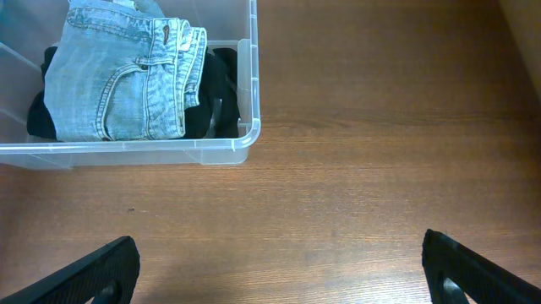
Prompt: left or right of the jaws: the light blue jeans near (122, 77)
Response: left

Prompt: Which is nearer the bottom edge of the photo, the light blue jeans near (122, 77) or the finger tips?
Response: the finger tips

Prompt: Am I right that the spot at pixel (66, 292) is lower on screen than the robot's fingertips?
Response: yes

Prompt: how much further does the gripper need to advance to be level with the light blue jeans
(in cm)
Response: about 29.5 centimetres

